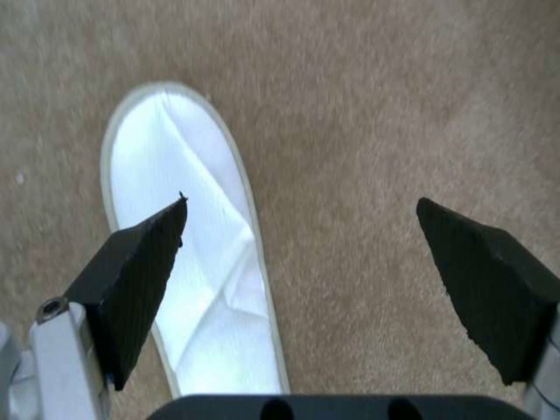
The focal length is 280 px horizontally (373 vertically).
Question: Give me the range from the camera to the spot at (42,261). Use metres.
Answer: 0.221 m

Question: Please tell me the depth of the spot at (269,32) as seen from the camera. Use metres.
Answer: 0.291 m

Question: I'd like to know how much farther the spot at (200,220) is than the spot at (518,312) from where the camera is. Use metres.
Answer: 0.174 m

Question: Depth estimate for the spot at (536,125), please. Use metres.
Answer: 0.356 m

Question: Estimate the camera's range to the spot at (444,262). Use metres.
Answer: 0.106 m

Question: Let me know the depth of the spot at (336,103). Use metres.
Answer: 0.308 m

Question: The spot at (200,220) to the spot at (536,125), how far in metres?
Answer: 0.416 m

